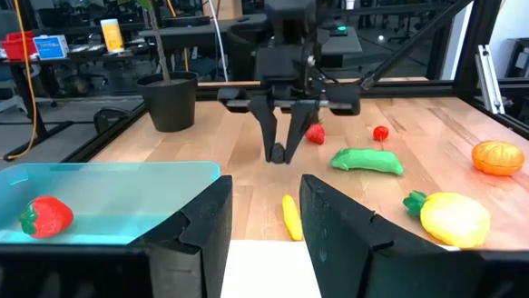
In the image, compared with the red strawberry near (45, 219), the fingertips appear higher.
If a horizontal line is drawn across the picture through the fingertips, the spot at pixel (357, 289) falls below it.
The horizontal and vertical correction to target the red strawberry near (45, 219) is 218 millimetres left and 132 millimetres down.
